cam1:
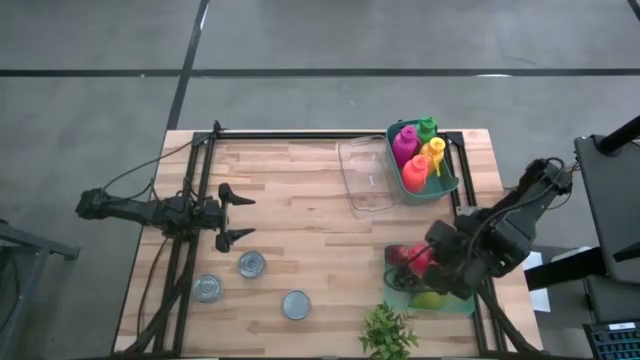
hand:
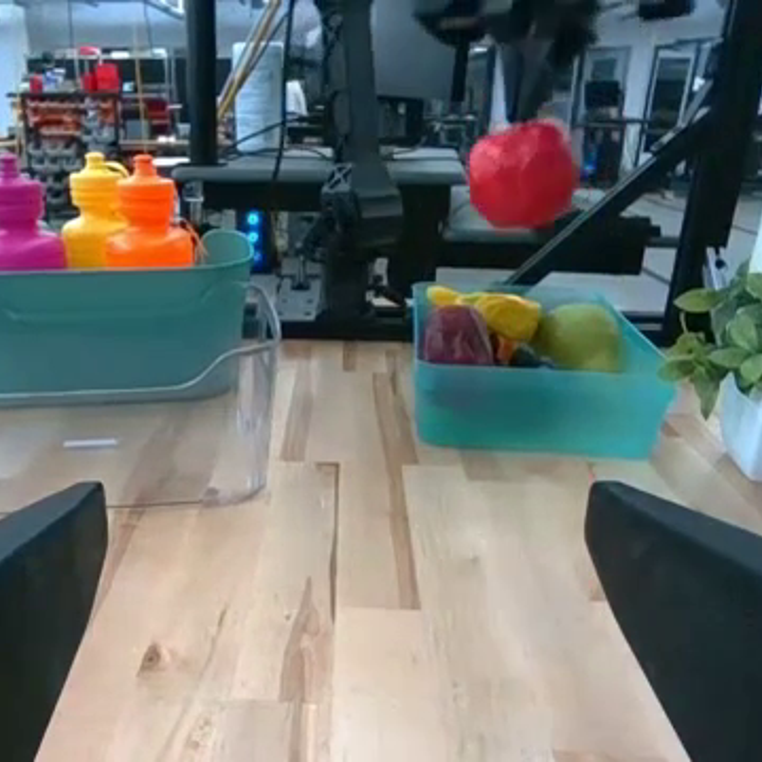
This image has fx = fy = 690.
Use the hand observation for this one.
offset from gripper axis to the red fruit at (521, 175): right 15.0 centimeters and up 3.2 centimeters
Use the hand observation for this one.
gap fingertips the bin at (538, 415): 42.1 centimeters
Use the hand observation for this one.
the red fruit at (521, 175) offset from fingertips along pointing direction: 40.2 centimeters
